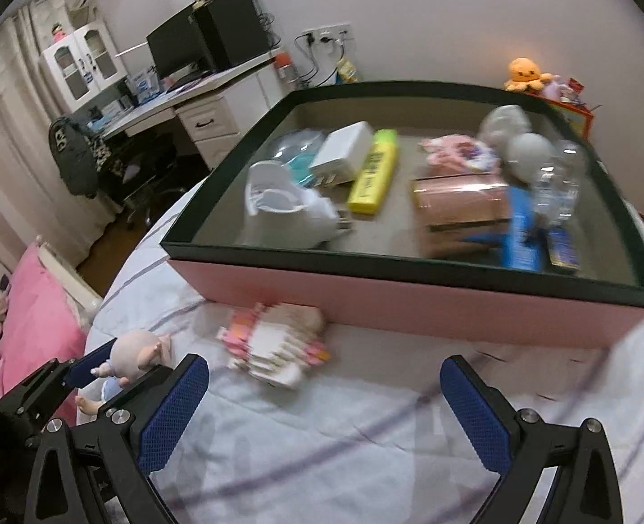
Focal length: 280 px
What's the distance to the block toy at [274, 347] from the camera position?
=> 124 millimeters
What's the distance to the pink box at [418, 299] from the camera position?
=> 110 millimeters
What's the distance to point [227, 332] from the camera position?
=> 143 millimeters
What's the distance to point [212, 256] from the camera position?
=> 134 millimeters
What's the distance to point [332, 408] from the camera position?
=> 123 millimeters
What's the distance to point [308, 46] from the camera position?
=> 1059 millimeters
